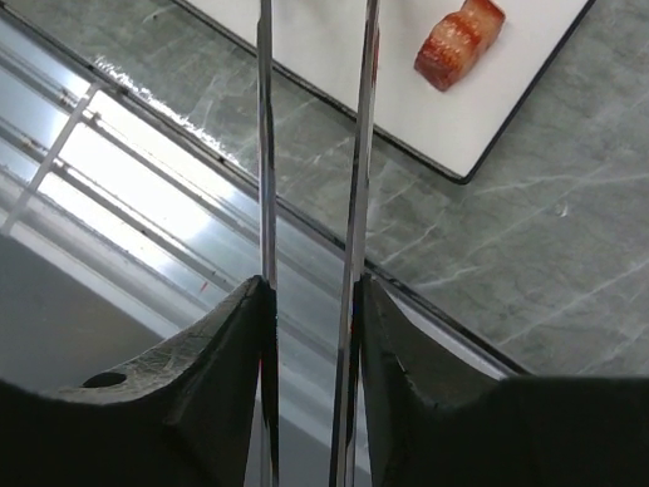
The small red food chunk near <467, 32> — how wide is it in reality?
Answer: Approximately 2.1cm
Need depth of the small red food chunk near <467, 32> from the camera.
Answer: Approximately 19.3cm
